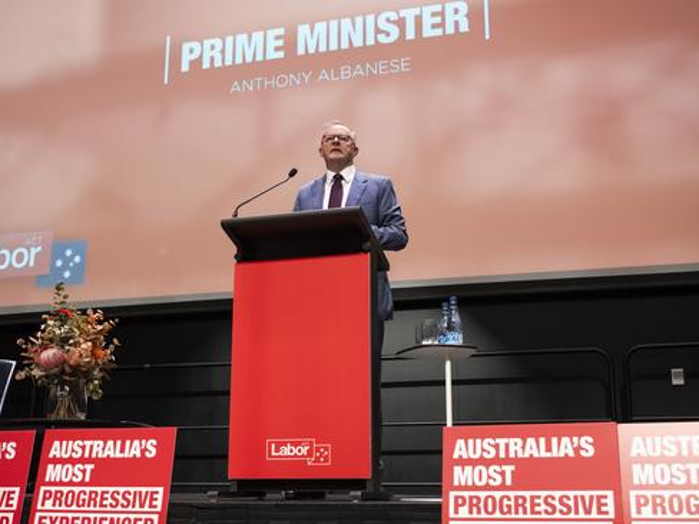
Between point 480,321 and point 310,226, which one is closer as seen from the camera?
point 310,226

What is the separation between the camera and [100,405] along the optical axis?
481 cm

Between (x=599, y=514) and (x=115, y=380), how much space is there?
3791 mm

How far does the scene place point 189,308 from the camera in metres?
4.49

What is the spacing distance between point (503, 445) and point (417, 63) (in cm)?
307

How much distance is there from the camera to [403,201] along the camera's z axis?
13.8 ft

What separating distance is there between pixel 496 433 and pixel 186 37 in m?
3.74

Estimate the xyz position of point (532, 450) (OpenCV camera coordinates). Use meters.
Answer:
(0.30, 0.31, 1.48)

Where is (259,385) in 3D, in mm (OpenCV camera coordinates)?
(-198, 274, 1985)

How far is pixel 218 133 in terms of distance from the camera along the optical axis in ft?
15.0

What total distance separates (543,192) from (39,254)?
8.62 feet

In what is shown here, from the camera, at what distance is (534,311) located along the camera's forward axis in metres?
4.18

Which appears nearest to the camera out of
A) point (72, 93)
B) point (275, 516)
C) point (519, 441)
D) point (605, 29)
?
point (519, 441)

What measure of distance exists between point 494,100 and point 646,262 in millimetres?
1002

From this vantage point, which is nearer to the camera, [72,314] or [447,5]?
[72,314]

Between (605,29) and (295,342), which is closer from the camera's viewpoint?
(295,342)

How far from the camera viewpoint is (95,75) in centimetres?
493

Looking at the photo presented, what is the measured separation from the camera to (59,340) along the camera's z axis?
3491mm

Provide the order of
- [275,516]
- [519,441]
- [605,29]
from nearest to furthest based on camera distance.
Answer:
[519,441], [275,516], [605,29]

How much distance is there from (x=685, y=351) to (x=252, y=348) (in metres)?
2.63

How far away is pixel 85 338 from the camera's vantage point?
351cm

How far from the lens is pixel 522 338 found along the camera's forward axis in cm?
419

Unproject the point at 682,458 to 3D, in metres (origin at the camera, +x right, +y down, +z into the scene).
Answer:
(0.52, 0.31, 1.40)
